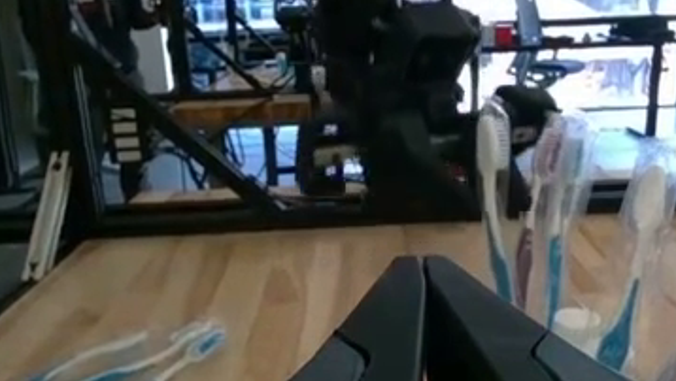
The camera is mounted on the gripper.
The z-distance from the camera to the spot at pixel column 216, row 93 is 180 centimeters.
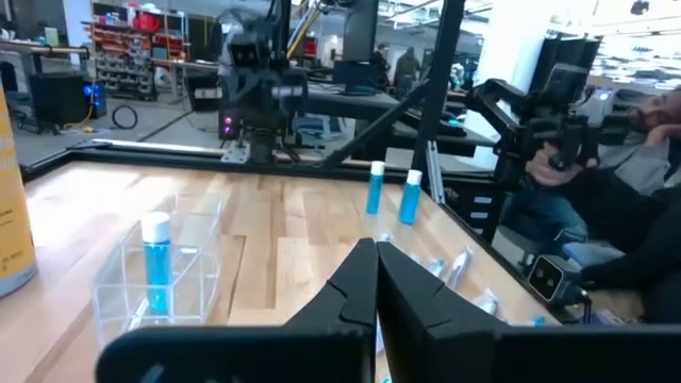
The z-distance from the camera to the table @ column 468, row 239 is 56 centimeters.
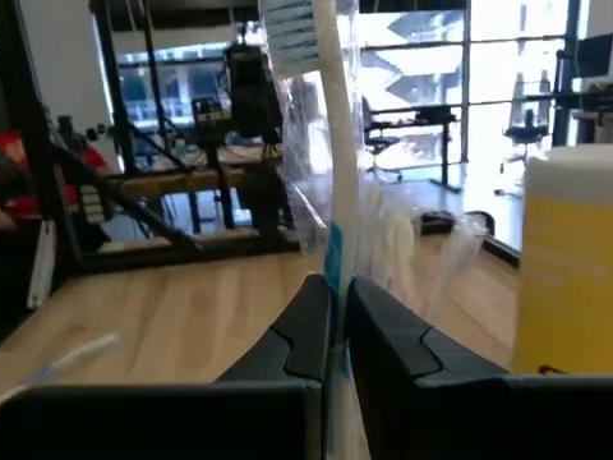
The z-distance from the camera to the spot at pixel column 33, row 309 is 61 centimeters.
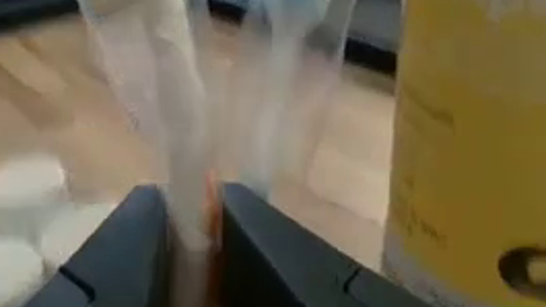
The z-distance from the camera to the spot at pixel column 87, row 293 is 7 centimeters.
